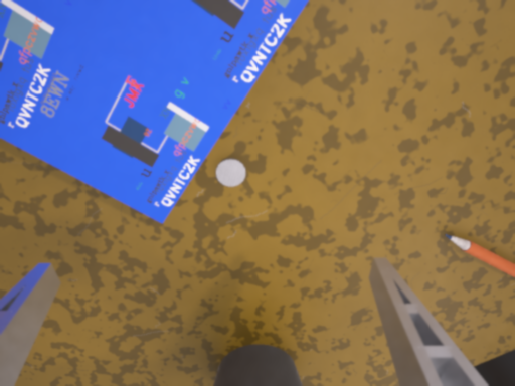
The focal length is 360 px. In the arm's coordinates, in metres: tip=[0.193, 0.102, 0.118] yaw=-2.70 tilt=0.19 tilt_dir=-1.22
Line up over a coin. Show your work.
Coin: at (230, 172)
Going straight down, the gripper lands at: (227, 165)
Offset right in the image ≈ 0.002 m
Offset up in the image ≈ -0.004 m
Image right, in the arm's axes = (cos(yaw), sin(yaw)) = (cos(-2.70), sin(-2.70)) = (-0.904, -0.427)
Image up, in the arm's axes = (-sin(yaw), cos(yaw)) = (0.427, -0.904)
Move = offset right × image right + offset up × image up = 0.002 × (-0.904, -0.427) + (-0.004) × (0.427, -0.904) = (-0.004, 0.003) m
New position = tip + move = (0.193, 0.102) + (-0.004, 0.003) = (0.189, 0.105) m
Distance to move = √((-0.004)² + 0.003²) = 0.005 m
Lined up before moving (within 0.02 m)? 0.005 < 0.02, so yes
